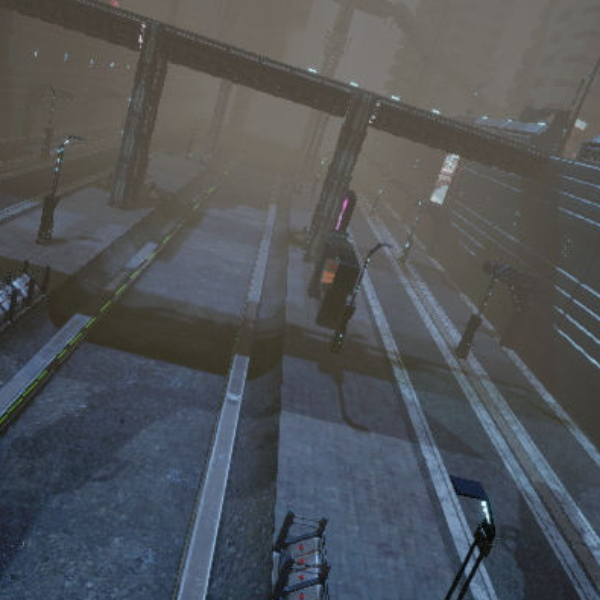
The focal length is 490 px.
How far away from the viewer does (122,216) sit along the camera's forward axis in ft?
103

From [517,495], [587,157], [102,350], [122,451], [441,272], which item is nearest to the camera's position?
[122,451]

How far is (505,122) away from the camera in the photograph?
131ft

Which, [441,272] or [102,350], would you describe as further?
[441,272]

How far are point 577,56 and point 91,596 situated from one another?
68519 mm

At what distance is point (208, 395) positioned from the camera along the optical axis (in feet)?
64.1

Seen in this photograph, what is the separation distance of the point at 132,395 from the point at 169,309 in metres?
7.06

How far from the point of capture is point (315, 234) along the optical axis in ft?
108

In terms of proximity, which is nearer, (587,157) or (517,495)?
(517,495)

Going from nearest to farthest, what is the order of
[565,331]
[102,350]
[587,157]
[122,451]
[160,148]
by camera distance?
1. [122,451]
2. [102,350]
3. [565,331]
4. [587,157]
5. [160,148]

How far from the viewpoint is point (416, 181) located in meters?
58.2

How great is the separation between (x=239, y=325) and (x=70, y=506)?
41.0 feet

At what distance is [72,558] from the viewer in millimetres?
12666

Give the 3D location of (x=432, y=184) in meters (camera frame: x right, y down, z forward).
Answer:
(14.98, -13.25, 53.05)

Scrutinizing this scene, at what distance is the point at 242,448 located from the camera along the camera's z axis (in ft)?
56.9

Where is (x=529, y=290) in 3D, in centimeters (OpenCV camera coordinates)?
(1382, -70, 2889)

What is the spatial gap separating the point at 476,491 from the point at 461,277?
34.5 meters

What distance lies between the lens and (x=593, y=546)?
1669 cm

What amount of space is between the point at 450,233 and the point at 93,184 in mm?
30603

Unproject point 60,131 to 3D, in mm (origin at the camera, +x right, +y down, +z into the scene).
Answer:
(-24239, -17292, 48210)

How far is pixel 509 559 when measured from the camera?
49.5ft

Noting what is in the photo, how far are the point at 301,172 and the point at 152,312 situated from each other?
1755 inches

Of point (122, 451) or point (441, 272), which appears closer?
point (122, 451)
